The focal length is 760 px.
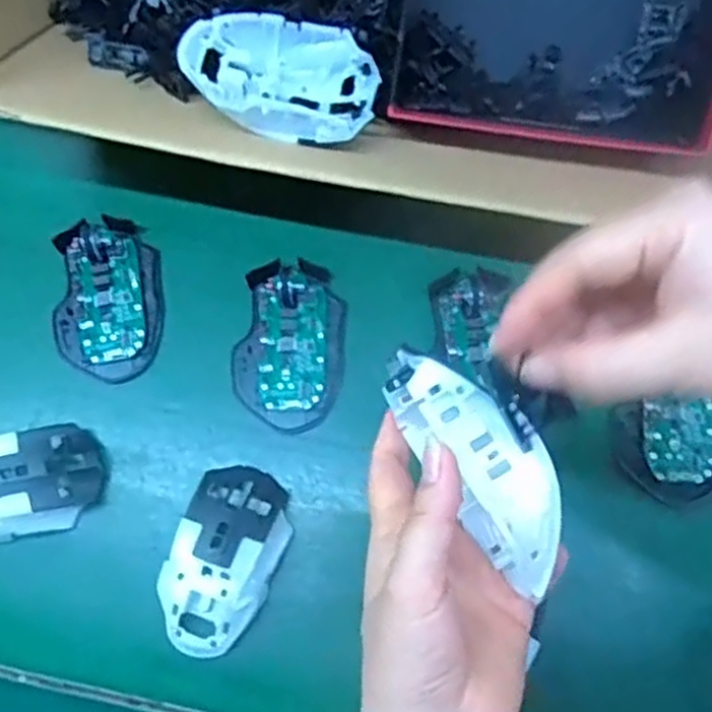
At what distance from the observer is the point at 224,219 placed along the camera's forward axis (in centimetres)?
54.7

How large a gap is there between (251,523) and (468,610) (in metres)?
0.19

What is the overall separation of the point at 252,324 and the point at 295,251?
0.06 m

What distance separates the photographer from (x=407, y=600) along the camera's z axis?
0.28 meters

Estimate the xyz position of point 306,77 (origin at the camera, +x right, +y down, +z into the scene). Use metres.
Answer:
(-0.030, -0.170, 0.463)

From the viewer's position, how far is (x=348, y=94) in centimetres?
45.6

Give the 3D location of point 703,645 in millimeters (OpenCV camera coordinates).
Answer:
(231, 193, 505)

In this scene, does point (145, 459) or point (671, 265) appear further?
point (145, 459)

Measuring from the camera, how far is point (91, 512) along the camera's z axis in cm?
50.4

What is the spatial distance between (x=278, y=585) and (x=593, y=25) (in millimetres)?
415

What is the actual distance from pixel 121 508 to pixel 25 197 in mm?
240

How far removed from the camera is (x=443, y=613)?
0.28m

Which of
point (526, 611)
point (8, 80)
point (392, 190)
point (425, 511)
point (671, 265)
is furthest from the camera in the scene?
point (8, 80)

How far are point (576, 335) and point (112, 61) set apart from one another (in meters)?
0.37

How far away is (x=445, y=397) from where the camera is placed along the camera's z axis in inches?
11.76

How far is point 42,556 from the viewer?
0.49 meters

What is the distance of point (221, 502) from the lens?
0.48 m

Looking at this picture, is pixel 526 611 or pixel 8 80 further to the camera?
pixel 8 80

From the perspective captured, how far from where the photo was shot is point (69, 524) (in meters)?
0.50

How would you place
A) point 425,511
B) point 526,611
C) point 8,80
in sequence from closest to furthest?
point 425,511 → point 526,611 → point 8,80

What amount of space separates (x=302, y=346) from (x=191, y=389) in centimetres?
8.1

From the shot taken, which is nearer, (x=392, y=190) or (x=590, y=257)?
(x=590, y=257)

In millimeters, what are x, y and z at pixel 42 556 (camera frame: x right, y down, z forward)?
(-205, 131, 495)
